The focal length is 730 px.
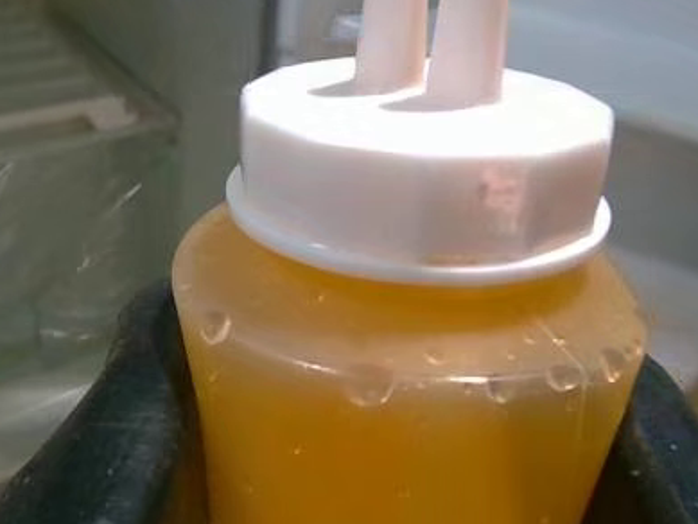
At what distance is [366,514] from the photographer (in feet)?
0.21

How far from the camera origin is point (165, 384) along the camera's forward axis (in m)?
0.07

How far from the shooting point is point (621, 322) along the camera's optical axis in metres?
0.07

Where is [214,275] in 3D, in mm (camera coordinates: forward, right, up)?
(68, -13, -1)

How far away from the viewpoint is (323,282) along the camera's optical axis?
2.44 inches

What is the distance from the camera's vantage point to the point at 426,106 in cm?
6.5

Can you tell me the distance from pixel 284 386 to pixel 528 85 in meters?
0.04

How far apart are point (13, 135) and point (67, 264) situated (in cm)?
12.8

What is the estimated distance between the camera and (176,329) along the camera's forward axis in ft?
0.24

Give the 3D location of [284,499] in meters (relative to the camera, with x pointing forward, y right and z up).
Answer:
(0.066, -0.006, -0.022)

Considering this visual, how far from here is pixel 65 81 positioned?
54.5cm

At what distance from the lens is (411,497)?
63mm

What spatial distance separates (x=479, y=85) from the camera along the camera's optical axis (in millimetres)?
65

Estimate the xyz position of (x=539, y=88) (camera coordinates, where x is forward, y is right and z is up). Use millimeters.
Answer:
(73, 19, 17)

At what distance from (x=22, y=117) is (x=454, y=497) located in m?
0.51

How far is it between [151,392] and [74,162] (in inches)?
20.10

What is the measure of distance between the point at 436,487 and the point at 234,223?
0.03 m

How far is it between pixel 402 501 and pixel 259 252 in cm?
2.6
